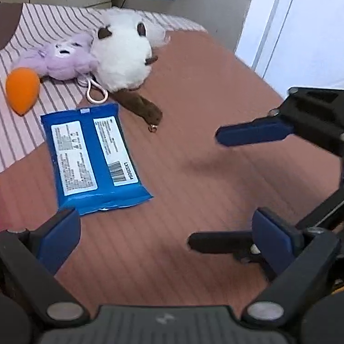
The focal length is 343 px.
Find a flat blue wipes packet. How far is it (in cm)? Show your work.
Position in the image: (93, 159)
Edge pixels: (52, 167), (130, 152)
Size in the image = √((130 - 52)² + (167 - 152)²) = 79 px
Actual size ≈ 7.4 cm
Distance = focal length × actual size / size in the image = 343 × 7.4 / 79 = 32.1 cm
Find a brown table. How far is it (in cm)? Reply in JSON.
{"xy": [205, 134], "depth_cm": 38.1}
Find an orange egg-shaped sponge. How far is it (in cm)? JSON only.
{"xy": [22, 89], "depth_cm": 34.5}
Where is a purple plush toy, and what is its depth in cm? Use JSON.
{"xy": [63, 61], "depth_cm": 37.9}
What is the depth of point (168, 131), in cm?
37.5
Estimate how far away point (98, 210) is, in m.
0.293
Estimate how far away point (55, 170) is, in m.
0.302
